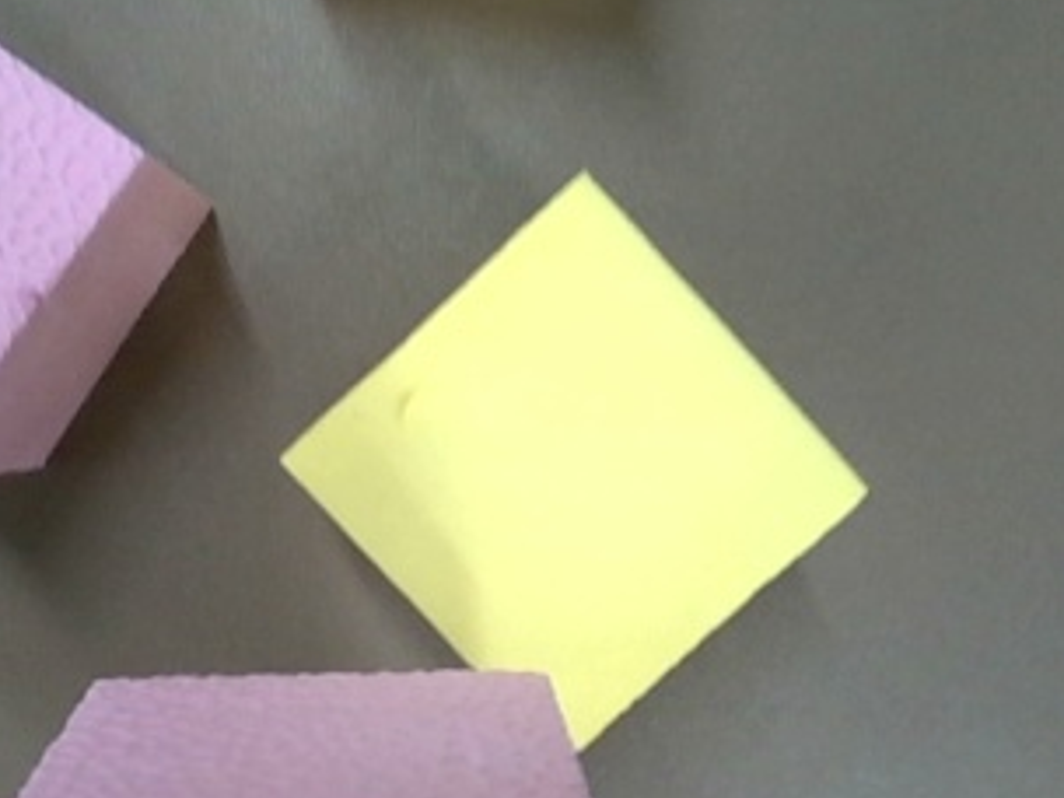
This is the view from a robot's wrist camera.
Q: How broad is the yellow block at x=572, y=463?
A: 2.3 inches
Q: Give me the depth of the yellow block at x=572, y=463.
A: 7.7 inches
